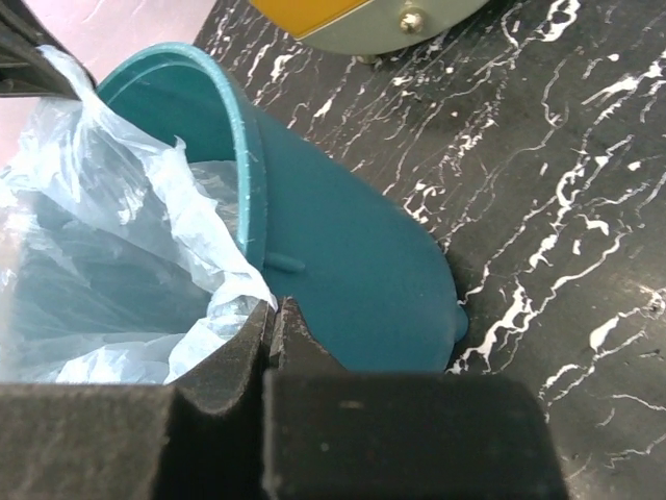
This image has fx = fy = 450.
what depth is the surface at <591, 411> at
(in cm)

Depth: 32.0 cm.

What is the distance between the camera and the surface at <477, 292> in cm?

I'd estimate 38.6 cm.

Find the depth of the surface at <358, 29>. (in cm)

Looks like 43.3 cm.

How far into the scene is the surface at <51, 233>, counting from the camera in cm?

The camera is 25.2 cm from the surface at <51, 233>.

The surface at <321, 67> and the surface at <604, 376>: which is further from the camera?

Probably the surface at <321, 67>.

